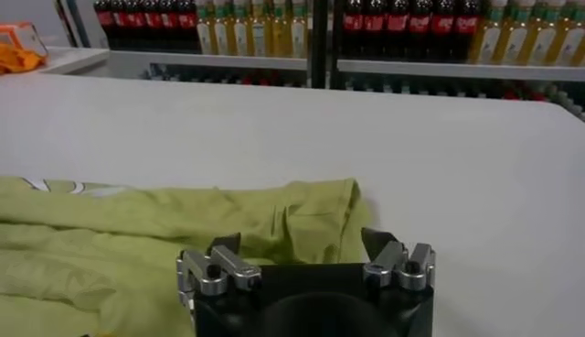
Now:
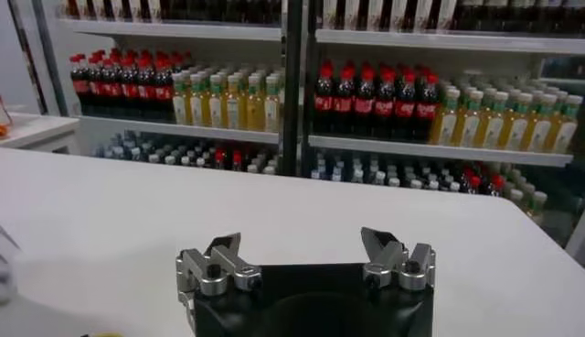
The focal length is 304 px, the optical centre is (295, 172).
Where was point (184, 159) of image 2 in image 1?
hidden
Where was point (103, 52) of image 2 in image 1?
out of view
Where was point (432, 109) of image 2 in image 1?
[474, 22]
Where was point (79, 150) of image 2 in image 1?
hidden
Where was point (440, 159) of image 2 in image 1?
[478, 81]
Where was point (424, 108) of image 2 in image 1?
[464, 22]
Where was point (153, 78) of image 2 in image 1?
[175, 4]
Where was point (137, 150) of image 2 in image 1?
hidden
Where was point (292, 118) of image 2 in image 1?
[320, 40]
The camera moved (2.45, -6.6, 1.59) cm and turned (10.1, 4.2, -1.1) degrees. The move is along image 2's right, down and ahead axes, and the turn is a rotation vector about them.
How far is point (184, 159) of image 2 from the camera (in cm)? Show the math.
Same point in image 1: hidden, so can't triangulate
Depth ≈ 124.0 cm
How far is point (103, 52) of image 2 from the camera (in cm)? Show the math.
Same point in image 1: out of view, so can't triangulate
Depth ≈ 128.2 cm
